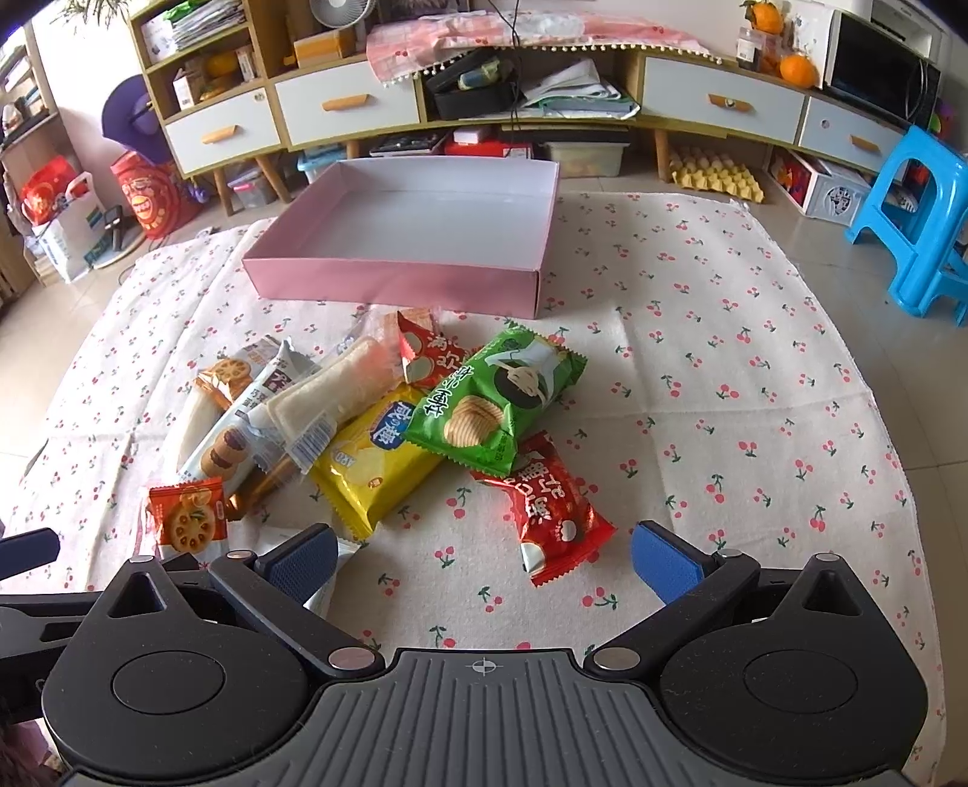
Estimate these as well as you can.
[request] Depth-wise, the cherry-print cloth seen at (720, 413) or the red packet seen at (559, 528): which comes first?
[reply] the red packet
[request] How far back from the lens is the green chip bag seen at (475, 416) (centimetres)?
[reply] 22.3 centimeters
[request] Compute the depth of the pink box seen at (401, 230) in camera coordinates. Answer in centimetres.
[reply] 41.0 centimeters
